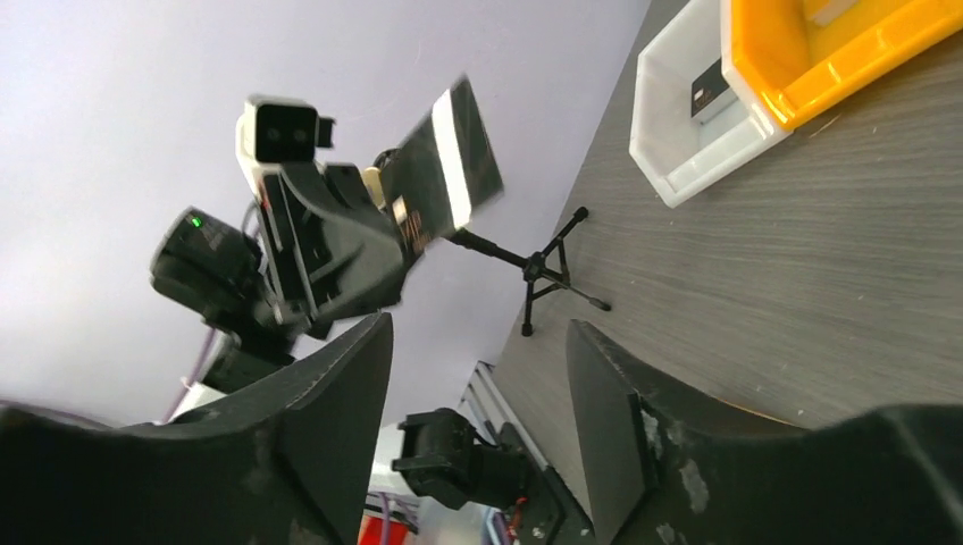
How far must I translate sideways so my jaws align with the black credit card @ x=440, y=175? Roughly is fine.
17 mm left
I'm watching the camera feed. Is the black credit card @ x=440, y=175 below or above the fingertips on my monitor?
above
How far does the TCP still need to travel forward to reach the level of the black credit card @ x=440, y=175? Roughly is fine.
~89 mm
